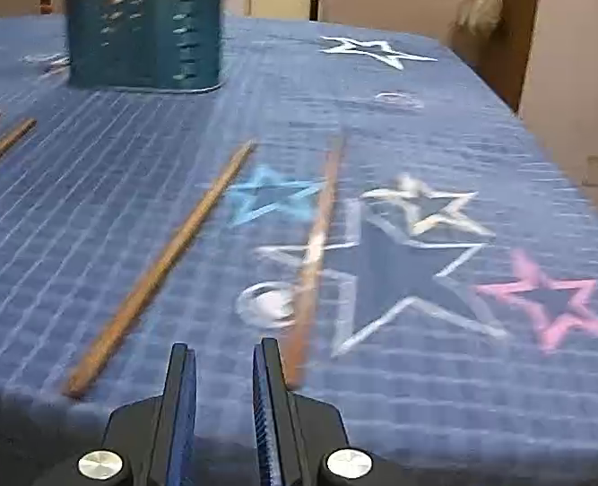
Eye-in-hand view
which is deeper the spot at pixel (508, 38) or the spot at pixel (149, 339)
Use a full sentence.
Seen from the camera, of the spot at pixel (508, 38) and the spot at pixel (149, 339) the further one is the spot at pixel (508, 38).

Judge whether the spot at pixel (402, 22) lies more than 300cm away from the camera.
no

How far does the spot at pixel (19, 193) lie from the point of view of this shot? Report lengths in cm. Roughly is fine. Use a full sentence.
The image puts the spot at pixel (19, 193) at a depth of 29cm.

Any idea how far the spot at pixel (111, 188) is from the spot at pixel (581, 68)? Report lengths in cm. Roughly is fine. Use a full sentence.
The distance separating the spot at pixel (111, 188) and the spot at pixel (581, 68) is roughly 147cm.

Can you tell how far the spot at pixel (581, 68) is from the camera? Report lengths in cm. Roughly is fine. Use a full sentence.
The spot at pixel (581, 68) lies at roughly 136cm from the camera.

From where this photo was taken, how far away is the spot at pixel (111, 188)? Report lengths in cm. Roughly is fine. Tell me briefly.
The spot at pixel (111, 188) sits 30cm from the camera.

